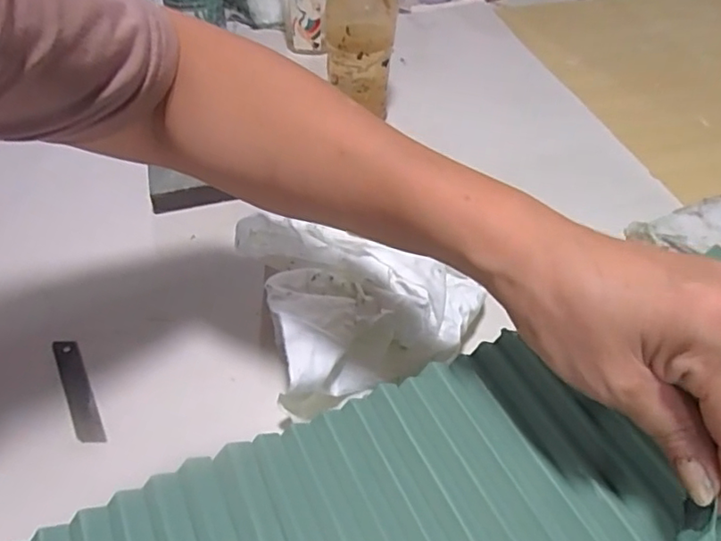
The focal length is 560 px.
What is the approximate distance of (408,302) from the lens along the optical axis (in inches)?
15.32

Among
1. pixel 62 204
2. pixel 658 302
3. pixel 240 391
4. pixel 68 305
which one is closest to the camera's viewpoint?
pixel 658 302

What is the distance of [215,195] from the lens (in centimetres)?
54.9

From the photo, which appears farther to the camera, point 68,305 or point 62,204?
point 62,204

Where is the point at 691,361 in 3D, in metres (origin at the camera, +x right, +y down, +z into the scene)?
(0.109, 0.030, 0.185)

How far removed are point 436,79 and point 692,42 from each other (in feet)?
1.305

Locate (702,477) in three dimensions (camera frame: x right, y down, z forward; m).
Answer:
(0.124, 0.075, 0.203)

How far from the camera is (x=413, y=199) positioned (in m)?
0.244

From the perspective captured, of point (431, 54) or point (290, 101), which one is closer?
point (290, 101)

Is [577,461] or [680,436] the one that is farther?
[577,461]

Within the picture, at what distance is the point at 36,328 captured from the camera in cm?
45.5

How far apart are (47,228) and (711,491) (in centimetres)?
62.3

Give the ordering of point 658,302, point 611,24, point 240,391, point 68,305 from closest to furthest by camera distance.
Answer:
1. point 658,302
2. point 240,391
3. point 68,305
4. point 611,24

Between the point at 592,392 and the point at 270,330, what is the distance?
285mm

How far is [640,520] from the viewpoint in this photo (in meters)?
0.242

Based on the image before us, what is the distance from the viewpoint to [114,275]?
49.0 cm

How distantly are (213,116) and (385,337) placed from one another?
7.31 inches

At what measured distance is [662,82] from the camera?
2.368 feet

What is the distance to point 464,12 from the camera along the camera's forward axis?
2.779 feet

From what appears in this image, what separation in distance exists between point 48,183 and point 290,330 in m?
0.393

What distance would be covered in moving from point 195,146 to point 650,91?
63.9 cm

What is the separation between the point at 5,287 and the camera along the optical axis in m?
0.487

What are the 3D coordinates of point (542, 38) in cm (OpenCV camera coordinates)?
(26.1, -33.3, 80.5)
